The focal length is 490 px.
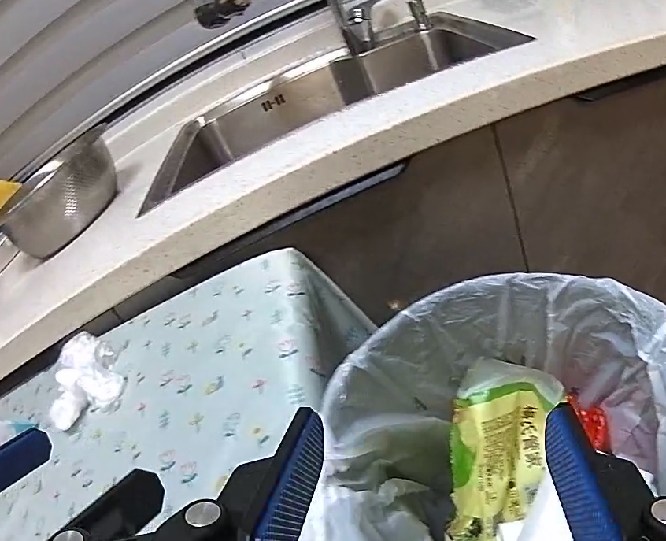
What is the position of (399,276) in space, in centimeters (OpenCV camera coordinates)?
(8.3, 0.7, 60.8)

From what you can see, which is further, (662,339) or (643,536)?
(662,339)

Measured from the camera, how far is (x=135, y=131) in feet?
3.294

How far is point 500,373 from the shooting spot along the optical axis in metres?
0.324

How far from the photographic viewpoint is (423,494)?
15.34 inches

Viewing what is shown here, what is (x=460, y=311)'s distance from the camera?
1.163 feet

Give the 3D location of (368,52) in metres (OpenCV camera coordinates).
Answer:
(0.052, -0.415, 0.867)

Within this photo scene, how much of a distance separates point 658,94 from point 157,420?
0.685m

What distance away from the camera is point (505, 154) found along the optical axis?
534 millimetres

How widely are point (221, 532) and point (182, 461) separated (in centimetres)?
30.9

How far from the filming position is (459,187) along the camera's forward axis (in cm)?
55.1

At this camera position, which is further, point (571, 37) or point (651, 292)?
point (651, 292)

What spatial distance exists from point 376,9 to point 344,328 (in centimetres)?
72.2

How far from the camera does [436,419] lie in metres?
0.392

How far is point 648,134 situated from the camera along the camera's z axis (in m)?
0.535

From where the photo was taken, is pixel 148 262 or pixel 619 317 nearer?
pixel 619 317

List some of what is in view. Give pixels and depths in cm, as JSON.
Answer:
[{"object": "floral cloth", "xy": [196, 383], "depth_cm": 41.4}, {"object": "crumpled white plastic wad", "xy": [90, 379], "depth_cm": 45.4}, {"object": "yellow-green snack packet", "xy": [495, 438], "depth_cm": 31.0}]

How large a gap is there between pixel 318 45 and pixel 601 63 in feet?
2.107
